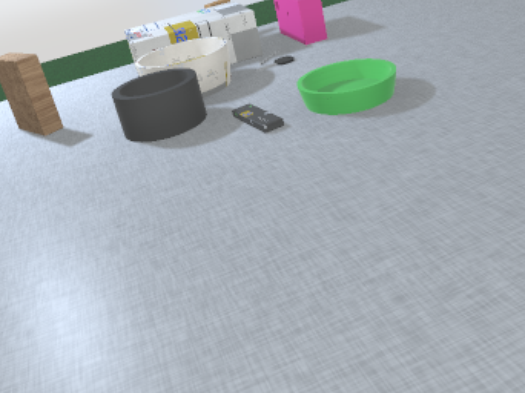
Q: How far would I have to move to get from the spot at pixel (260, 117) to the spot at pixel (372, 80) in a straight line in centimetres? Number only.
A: 13.1
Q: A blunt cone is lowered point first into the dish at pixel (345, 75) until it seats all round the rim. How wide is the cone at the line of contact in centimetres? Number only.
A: 9.0
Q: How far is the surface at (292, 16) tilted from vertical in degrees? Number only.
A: 1
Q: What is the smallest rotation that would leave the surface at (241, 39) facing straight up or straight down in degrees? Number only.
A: 90
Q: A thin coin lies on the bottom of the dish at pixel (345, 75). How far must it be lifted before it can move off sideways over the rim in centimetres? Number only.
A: 1.9
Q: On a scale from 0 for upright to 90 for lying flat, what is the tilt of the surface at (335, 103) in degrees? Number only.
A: 13
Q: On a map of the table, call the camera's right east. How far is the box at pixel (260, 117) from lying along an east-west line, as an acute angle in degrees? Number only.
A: 61
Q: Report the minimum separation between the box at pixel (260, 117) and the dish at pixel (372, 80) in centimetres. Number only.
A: 3.3
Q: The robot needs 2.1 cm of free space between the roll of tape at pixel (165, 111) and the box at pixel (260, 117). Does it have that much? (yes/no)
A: yes
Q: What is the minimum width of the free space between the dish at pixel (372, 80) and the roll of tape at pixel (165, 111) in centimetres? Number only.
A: 10.5
